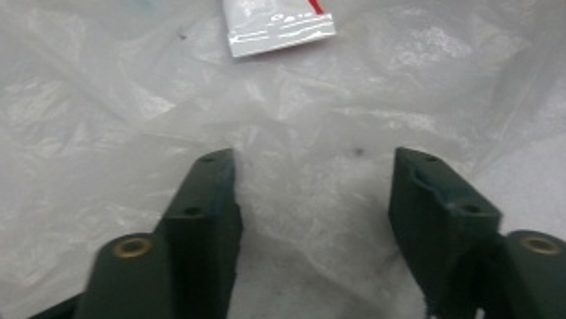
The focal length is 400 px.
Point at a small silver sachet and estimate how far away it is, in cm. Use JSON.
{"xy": [279, 22], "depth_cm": 13.1}
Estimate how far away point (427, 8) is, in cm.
14.1
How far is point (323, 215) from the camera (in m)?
0.11
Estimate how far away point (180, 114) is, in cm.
11.8
